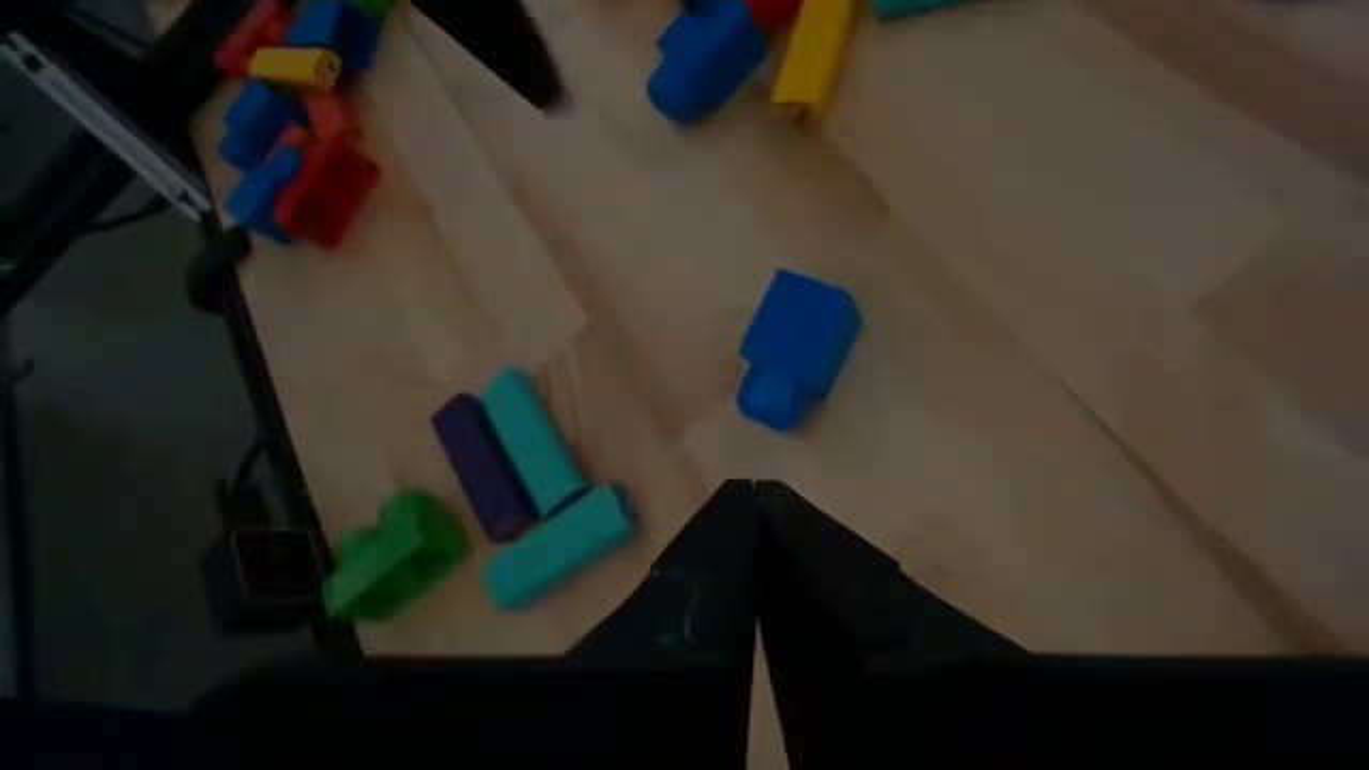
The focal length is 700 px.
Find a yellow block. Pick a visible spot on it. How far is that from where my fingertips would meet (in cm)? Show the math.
Where the fingertips would meet: at (757, 506), depth: about 10.9 cm
Yellow block: at (805, 84), depth: about 31.3 cm
Forward = object depth - fingertip depth = 31.3 - 10.9 = 20.4 cm
Right of the fingertips: about 4.2 cm
Down from the fingertips: about -15.6 cm
Distance = sqrt(forward^2 + right^2 + down^2) = sqrt(20.4^2 + 4.2^2 + (-15.6)^2) = 26.0 cm
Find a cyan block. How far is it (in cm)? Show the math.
Location: (520, 420)
Edge pixels: (508, 453), (554, 427)
Apparent span = sqrt((554 - 508)^2 + (453 - 427)^2) = 53 px
Real span: about 2.6 cm
Depth = focal length * real span / apparent span = 700 * 2.6 / 53 = 34.3 cm
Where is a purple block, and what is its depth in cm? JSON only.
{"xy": [478, 458], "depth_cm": 33.3}
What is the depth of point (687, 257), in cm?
33.3
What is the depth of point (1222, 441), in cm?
23.0
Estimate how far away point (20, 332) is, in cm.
231.5
